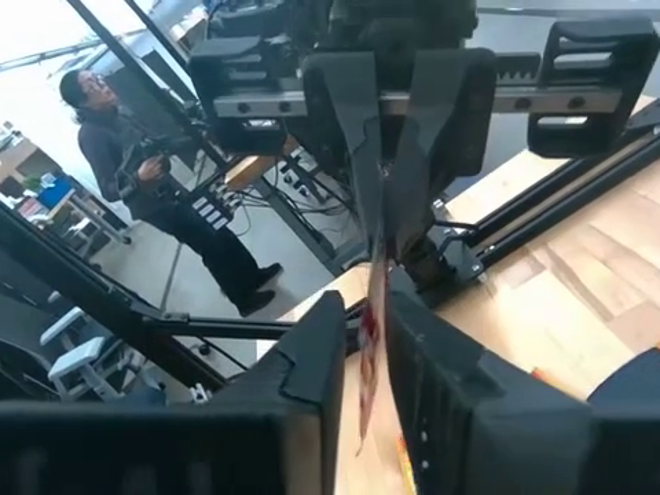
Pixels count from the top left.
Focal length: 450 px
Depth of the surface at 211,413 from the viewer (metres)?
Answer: It's 0.035 m away.
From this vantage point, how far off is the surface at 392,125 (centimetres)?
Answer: Roughly 18.9 cm from the viewpoint.
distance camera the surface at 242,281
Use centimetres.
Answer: I'd estimate 238.3 cm.
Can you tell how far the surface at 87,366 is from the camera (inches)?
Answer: Around 73.9 in.
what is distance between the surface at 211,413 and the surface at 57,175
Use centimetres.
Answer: roughly 535.3 cm
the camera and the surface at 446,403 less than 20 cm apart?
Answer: Yes
